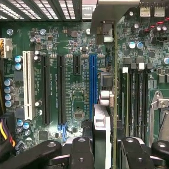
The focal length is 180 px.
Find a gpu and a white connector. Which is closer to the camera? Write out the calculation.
Gpu: at (103, 111), depth ≈ 14.3 cm
White connector: at (28, 84), depth ≈ 22.1 cm
Compare the depths: 14.3 < 22.1
Closer to the camera: gpu
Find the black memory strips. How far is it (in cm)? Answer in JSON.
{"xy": [135, 98], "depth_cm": 23.8}
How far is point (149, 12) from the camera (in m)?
0.217
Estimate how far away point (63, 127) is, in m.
0.227
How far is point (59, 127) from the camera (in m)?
0.226
